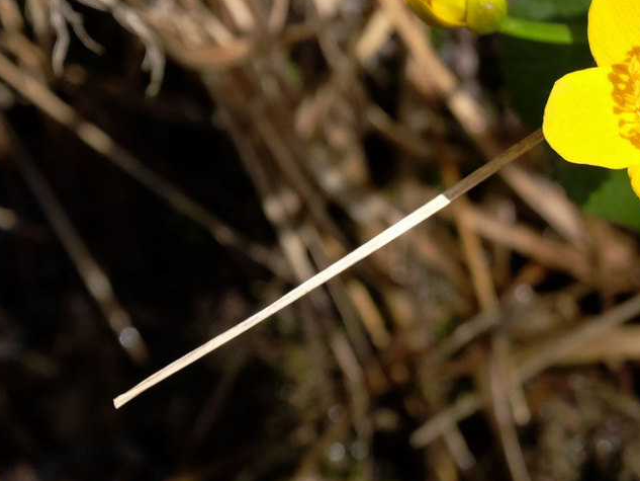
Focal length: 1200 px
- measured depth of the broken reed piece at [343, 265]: 15.9 cm.
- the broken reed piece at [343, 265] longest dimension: 6.7 cm.
